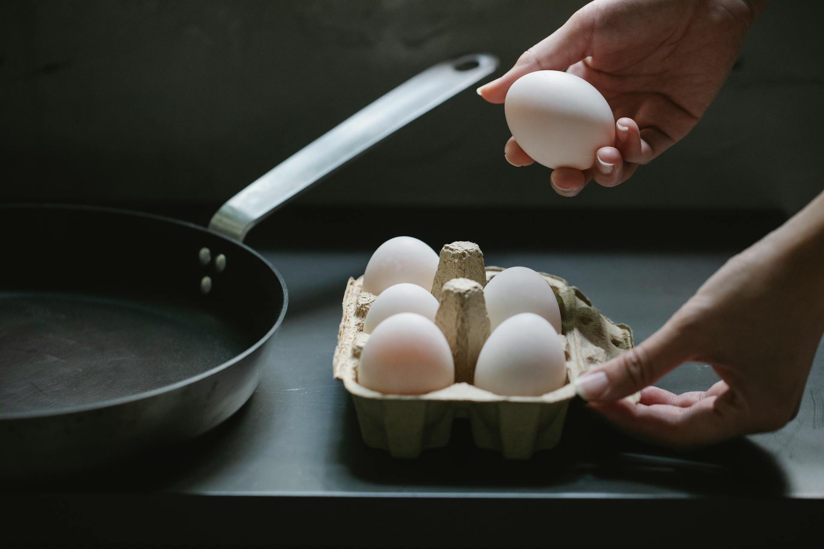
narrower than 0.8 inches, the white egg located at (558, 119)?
No.

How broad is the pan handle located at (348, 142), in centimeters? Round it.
2 centimeters.

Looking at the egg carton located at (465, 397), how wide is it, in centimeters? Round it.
9 centimeters.

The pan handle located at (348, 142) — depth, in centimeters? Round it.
69 centimeters.

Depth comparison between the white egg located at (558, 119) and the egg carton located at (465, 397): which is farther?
The white egg.

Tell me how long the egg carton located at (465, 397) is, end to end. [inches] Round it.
5 inches.

